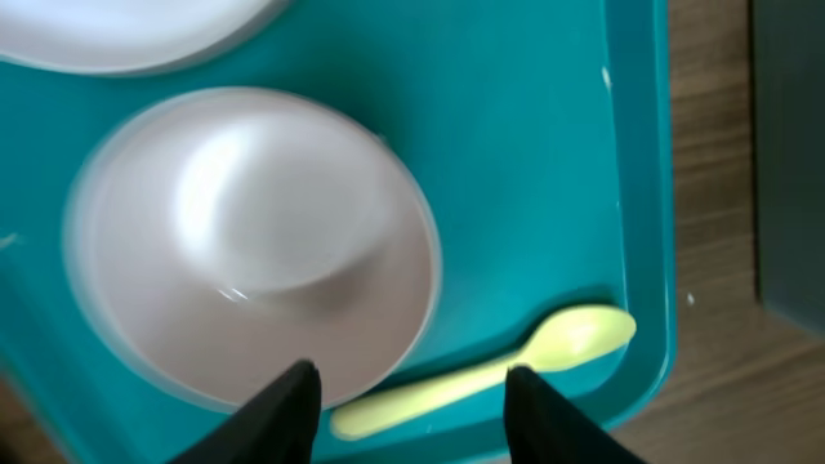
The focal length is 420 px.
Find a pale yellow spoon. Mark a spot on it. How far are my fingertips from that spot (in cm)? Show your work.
Where the fingertips would meet: pixel (409, 381), depth: about 9.5 cm
Pale yellow spoon: pixel (588, 329), depth: about 20.0 cm
Ahead = object depth - fingertip depth = 20.0 - 9.5 = 10.5 cm
Right of the fingertips: about 8.5 cm
Down from the fingertips: about 1.2 cm
Straight-line distance = sqrt(ahead^2 + right^2 + down^2) = sqrt(10.5^2 + 8.5^2 + 1.2^2) = 13.6 cm
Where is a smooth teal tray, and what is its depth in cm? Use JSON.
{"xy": [508, 90], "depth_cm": 17.0}
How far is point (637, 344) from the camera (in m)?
0.22
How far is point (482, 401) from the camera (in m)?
0.23
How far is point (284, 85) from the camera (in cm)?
16.4
